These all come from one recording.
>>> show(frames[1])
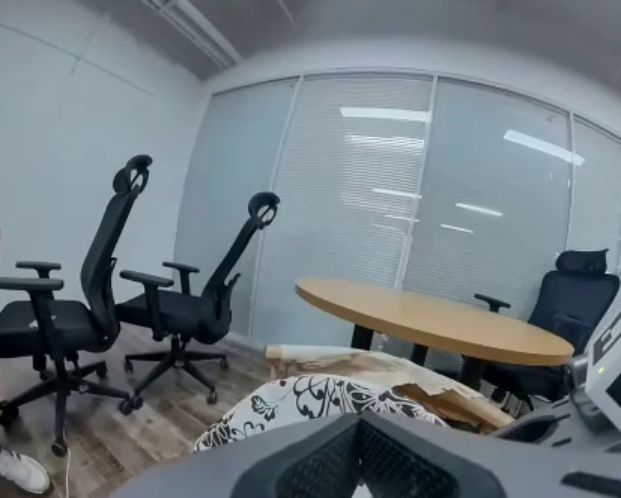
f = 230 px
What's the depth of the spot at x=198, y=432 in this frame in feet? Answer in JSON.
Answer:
{"estimate_ft": 2.5}
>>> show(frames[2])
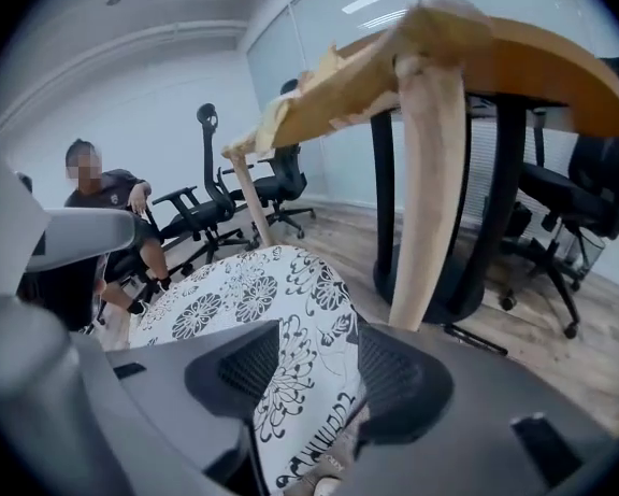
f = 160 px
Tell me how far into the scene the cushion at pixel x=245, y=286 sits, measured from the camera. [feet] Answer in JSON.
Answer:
{"estimate_ft": 0.9}
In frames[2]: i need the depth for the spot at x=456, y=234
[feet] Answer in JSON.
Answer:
{"estimate_ft": 2.2}
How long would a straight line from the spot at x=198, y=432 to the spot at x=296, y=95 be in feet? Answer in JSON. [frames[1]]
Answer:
{"estimate_ft": 7.7}
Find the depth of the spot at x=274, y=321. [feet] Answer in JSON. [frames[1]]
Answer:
{"estimate_ft": 5.6}
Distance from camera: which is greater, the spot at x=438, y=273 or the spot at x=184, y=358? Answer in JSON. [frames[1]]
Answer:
{"estimate": "spot at x=438, y=273"}
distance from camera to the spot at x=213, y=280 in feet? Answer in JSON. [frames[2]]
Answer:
{"estimate_ft": 1.0}
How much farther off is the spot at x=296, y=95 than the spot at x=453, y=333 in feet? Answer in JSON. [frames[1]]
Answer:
{"estimate_ft": 4.9}
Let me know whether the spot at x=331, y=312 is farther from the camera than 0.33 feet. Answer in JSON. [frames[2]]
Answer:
{"estimate": true}
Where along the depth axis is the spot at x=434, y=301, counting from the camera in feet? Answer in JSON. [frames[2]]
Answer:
{"estimate_ft": 1.8}
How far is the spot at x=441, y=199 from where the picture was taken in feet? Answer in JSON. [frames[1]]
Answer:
{"estimate_ft": 4.3}
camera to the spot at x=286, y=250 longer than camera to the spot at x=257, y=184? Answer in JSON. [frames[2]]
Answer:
{"estimate": false}
